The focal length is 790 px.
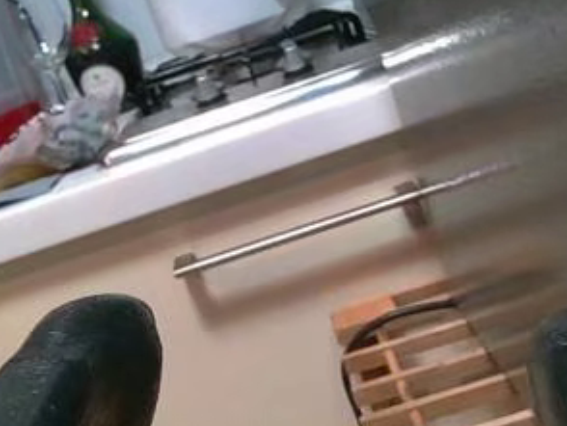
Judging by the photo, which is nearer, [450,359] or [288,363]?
[450,359]

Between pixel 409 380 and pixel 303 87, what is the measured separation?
25.4 cm

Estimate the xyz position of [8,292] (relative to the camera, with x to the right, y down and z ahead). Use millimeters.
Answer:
(-221, 64, 624)

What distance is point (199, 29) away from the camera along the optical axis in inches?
34.82

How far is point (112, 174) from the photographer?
23.58 inches

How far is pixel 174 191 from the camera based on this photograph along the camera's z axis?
59.4 centimetres

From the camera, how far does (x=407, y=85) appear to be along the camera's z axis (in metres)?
0.49

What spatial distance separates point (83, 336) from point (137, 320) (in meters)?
0.01

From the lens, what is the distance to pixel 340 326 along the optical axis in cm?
61.4

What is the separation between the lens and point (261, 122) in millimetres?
596

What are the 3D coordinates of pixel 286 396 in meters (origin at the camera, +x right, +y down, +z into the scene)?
(0.002, 0.156, 0.655)

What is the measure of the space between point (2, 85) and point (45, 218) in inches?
16.27

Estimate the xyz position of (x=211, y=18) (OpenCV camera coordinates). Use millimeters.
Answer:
(-81, -214, 877)

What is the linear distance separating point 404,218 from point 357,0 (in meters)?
0.45

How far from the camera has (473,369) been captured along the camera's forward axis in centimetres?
50.2

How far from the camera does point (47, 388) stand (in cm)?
7.2

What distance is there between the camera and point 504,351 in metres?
0.45

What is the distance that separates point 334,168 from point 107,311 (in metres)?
0.52

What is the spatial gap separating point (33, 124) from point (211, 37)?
288 mm
